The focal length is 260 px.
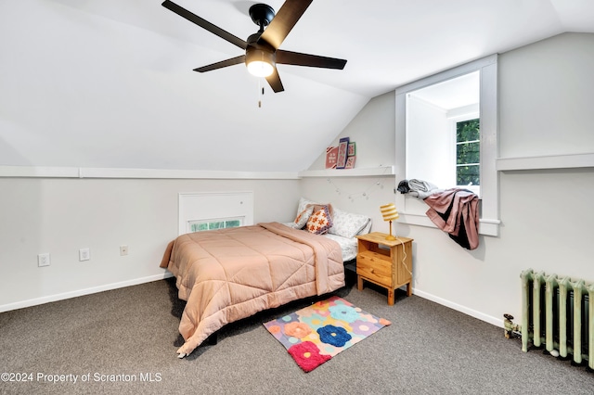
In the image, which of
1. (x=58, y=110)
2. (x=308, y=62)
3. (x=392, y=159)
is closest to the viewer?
(x=308, y=62)

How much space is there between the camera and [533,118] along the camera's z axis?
1.99 metres

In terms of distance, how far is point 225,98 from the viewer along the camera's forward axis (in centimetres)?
268

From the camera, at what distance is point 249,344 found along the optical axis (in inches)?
76.3

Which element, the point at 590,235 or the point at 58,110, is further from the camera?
the point at 58,110

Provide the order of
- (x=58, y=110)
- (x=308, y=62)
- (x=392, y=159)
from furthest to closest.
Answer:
(x=392, y=159) > (x=58, y=110) > (x=308, y=62)

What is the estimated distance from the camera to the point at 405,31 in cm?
182

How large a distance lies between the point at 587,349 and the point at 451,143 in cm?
215

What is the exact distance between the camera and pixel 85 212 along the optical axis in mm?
2773

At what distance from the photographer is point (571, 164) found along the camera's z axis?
70.0 inches

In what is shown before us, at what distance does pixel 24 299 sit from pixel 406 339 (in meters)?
3.55

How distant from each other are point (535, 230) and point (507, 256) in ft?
0.95

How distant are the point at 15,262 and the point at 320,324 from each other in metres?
2.95

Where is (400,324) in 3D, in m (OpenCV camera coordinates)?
(0.89, 1.09, 2.21)

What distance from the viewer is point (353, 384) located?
156 cm

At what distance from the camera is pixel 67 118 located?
7.57 ft

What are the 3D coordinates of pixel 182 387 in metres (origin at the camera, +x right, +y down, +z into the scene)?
(-0.68, 1.13, 1.54)

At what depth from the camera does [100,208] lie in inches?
112

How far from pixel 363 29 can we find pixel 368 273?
87.5 inches

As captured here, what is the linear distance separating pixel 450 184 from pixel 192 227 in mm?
3326

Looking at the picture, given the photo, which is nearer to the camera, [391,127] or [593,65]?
[593,65]

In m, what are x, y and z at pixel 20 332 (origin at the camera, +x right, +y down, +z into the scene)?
(-2.23, 1.09, 2.08)

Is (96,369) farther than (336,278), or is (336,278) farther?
(336,278)
